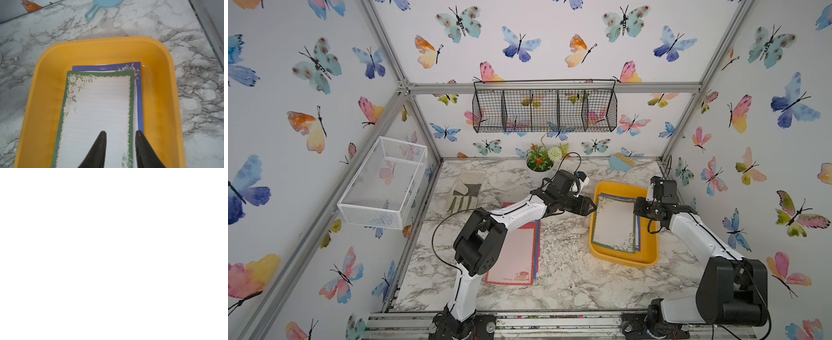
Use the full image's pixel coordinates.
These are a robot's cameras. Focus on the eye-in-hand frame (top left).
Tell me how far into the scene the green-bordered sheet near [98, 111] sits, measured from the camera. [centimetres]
Roughly 21.1 centimetres.
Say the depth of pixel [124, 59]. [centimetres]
Roughly 21.1 centimetres.
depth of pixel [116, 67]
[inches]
Roughly 8.7 inches.
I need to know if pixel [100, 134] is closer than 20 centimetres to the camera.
Yep.
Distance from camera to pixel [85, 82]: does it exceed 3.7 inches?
Yep.
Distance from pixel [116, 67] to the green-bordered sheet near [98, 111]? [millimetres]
Roughly 101 millimetres.
